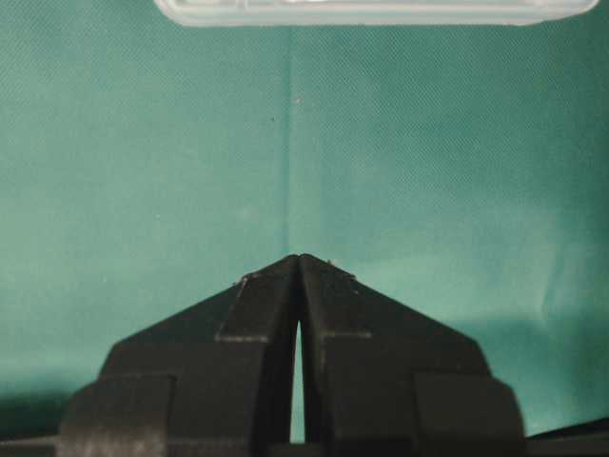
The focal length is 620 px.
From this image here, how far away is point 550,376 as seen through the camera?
14.75 inches

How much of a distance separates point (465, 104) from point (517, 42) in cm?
3.8

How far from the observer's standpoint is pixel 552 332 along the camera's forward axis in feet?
1.20

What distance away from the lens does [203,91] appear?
282 mm

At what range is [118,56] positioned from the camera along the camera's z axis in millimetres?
268

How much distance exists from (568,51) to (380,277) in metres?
0.15

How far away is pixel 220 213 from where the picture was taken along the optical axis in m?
0.30

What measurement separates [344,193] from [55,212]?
0.14 m

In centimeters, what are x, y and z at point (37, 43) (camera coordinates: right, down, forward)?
(-11.0, -8.1, 25.9)

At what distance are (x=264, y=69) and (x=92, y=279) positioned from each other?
129 mm

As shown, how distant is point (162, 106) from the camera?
280 millimetres

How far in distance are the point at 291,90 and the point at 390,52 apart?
0.165 ft

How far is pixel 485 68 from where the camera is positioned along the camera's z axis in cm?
30.3

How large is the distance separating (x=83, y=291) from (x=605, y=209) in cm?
28.1

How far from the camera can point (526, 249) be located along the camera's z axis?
344mm

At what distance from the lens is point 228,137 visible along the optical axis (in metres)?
0.29

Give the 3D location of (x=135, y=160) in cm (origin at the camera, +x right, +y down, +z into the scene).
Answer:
(-7.6, -3.6, 28.5)

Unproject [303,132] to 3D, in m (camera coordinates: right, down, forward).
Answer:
(0.001, -0.051, 0.298)
